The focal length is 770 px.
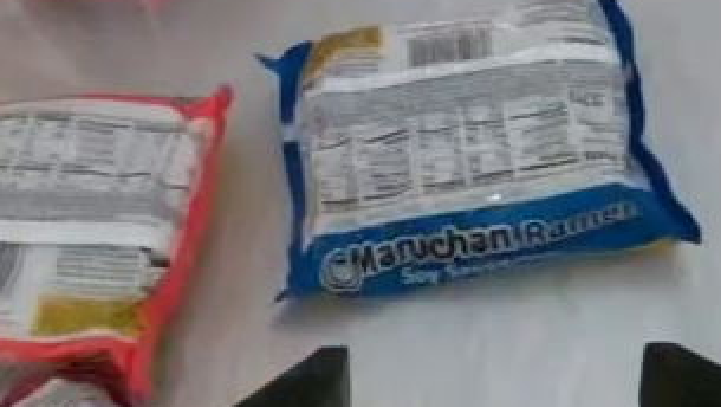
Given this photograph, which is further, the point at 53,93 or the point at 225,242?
the point at 53,93

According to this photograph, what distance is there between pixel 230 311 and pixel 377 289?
54 millimetres

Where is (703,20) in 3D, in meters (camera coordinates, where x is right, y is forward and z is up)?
(0.138, 0.300, 0.073)

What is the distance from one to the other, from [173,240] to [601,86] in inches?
5.91

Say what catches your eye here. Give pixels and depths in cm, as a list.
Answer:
- red-and-white packet (17, 240): 25.8 cm
- blue-and-white packet (476, 147): 24.4 cm

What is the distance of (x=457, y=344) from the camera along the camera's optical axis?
240 mm

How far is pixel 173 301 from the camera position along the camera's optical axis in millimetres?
253

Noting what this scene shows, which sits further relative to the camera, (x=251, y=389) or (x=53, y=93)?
(x=53, y=93)

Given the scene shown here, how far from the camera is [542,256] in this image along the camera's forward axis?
0.237 metres

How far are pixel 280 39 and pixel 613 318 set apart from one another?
0.195 metres

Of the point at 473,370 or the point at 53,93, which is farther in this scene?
the point at 53,93

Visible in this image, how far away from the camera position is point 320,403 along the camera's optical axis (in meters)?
0.084

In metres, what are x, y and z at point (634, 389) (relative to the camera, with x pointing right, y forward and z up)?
(0.081, 0.219, -0.055)

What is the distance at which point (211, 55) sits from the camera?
0.351 m

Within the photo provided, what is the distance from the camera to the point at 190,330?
0.265 meters

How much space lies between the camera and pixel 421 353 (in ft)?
0.791

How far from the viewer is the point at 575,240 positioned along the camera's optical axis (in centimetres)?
23.3

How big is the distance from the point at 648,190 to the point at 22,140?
215 millimetres
